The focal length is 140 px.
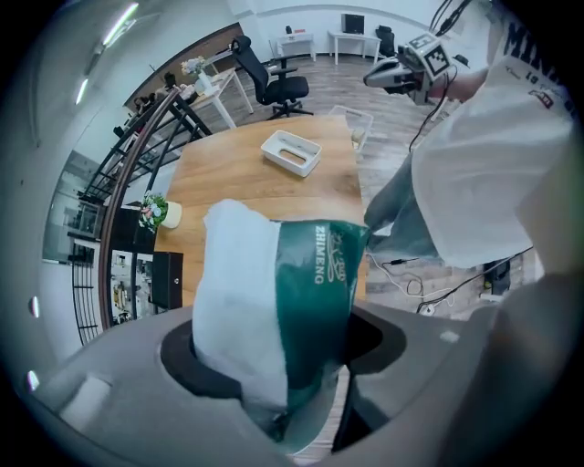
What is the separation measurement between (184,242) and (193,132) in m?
1.180

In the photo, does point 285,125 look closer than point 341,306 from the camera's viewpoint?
No

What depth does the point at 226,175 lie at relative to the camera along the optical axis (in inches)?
23.04

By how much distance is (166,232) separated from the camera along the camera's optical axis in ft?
1.945

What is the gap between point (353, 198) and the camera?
46.2 centimetres

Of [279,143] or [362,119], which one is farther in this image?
[362,119]

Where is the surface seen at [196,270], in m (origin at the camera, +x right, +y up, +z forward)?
(-0.391, -0.167, 0.516)

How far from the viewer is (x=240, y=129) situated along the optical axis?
0.648 meters

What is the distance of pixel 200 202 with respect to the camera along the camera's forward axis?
1.913 ft

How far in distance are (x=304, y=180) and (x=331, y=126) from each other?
337 mm

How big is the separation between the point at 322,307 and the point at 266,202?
480 millimetres

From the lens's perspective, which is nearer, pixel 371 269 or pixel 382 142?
pixel 371 269

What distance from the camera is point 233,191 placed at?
1.836 ft

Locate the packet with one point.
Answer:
(274, 292)

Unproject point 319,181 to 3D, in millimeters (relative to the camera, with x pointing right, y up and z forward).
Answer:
(120, 188, 497)

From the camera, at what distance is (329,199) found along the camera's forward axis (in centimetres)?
47.8

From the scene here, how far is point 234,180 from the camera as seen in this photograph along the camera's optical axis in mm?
571

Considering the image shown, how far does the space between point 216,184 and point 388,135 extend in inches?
79.88
